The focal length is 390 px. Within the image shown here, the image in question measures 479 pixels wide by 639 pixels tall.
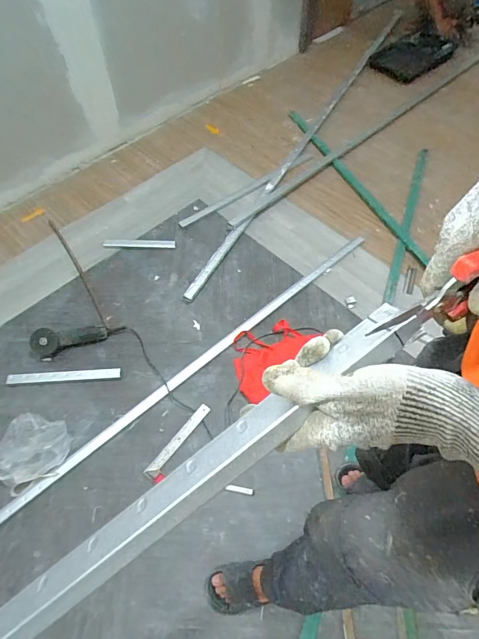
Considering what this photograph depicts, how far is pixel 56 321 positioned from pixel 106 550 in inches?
64.09

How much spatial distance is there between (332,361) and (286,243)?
1.630 metres

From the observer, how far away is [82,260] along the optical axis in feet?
6.133

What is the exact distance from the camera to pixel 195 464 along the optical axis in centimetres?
31.7

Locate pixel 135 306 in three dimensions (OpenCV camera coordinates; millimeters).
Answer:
(-463, -57, 1747)

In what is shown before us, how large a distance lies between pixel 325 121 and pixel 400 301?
1310mm

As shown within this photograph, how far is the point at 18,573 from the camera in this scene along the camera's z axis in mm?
1196

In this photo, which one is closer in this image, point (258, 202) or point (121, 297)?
point (121, 297)

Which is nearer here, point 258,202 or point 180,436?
point 180,436

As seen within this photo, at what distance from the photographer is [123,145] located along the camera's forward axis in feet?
7.863

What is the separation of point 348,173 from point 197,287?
110.5 cm

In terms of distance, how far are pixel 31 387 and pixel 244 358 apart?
82.1cm

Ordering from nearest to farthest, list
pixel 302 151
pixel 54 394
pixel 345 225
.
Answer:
pixel 54 394
pixel 345 225
pixel 302 151

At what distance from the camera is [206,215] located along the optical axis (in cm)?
199.3

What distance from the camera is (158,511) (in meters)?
0.298

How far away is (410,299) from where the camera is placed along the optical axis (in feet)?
5.476

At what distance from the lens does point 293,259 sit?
1828 millimetres

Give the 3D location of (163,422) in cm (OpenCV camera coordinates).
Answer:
(-28.1, 37.9, 144.4)

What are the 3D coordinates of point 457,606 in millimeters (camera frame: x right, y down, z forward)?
(241, 317, 435)

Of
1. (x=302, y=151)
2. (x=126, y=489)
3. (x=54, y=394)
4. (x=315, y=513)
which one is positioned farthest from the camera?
(x=302, y=151)

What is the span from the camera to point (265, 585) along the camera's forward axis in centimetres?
109.4

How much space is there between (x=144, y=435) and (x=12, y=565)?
21.02 inches

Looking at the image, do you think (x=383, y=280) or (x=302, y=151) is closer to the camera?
(x=383, y=280)
